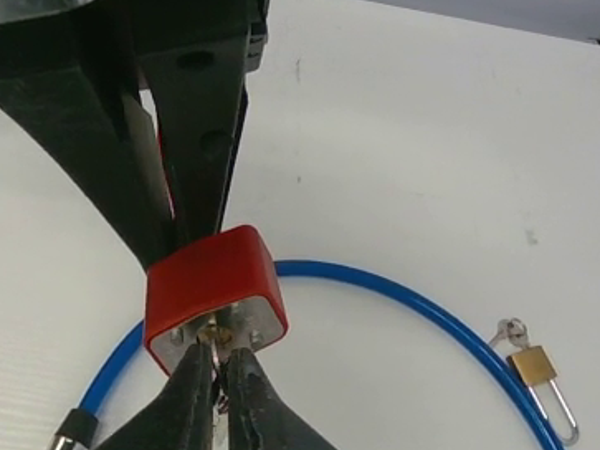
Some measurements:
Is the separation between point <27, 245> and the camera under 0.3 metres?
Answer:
No
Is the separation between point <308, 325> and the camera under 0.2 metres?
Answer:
No
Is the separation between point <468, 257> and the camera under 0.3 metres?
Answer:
No
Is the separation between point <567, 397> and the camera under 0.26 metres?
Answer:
No
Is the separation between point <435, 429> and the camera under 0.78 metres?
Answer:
Yes
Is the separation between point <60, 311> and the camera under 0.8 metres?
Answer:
Yes
